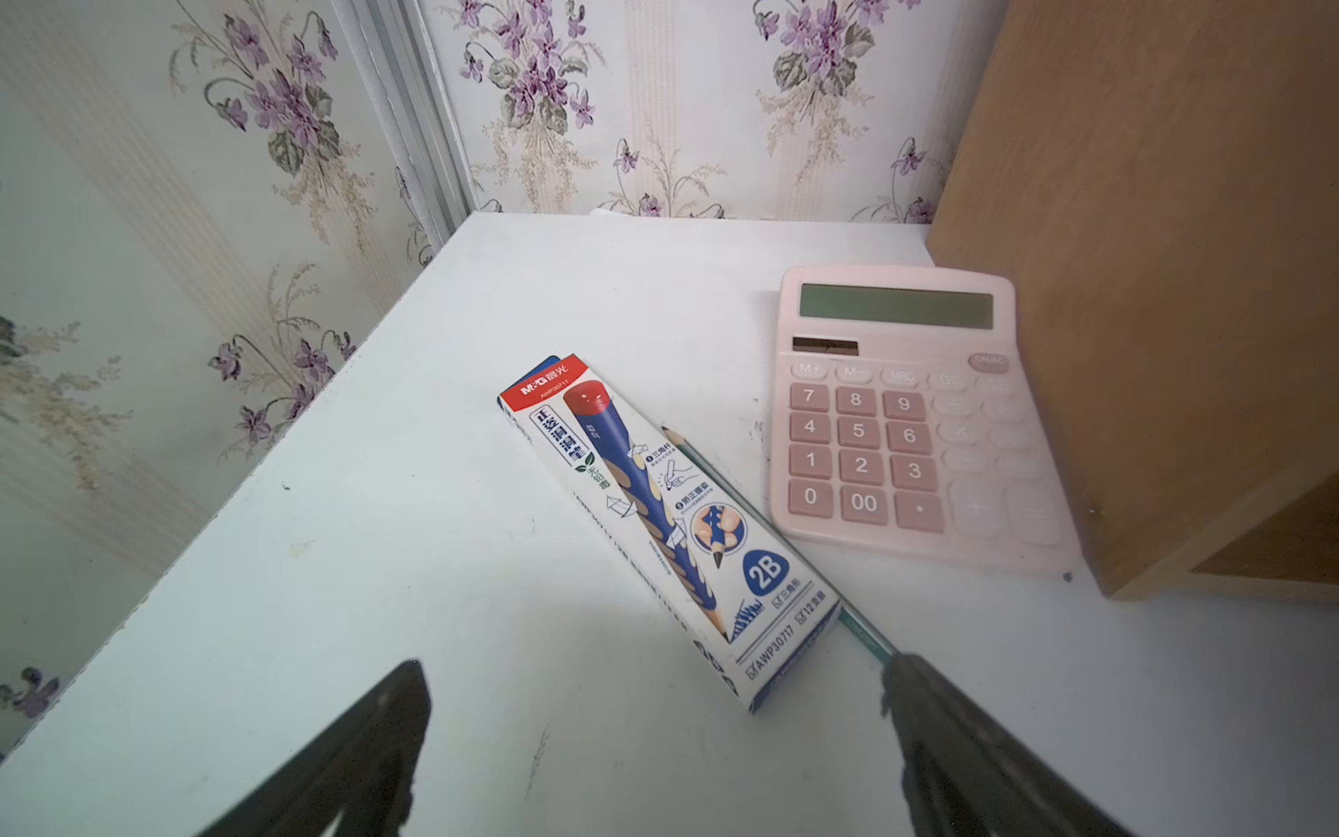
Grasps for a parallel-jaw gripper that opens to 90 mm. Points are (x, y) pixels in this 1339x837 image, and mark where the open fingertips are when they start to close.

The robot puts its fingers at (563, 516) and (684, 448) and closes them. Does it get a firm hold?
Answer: Yes

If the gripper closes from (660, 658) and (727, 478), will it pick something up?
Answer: Yes

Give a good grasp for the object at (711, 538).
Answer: [[583, 550], [702, 458]]

